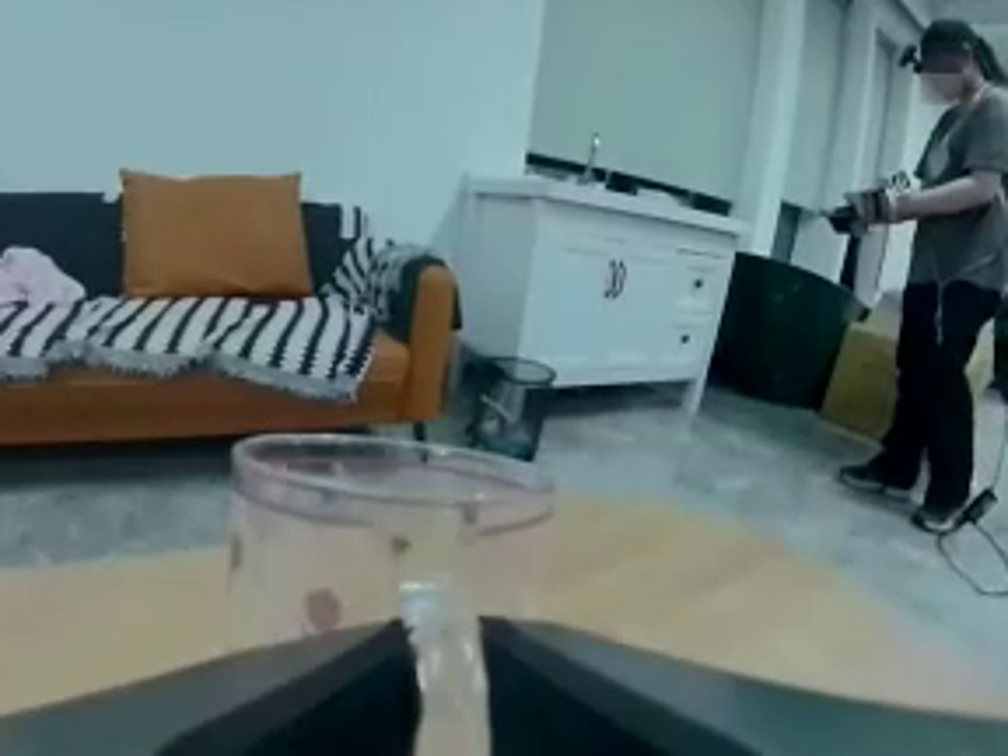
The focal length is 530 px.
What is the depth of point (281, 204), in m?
1.466
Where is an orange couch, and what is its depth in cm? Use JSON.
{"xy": [89, 411], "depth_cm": 94.6}
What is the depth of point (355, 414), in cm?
120.2
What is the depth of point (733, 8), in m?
2.342
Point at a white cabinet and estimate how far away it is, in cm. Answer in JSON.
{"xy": [593, 278], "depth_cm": 164.9}
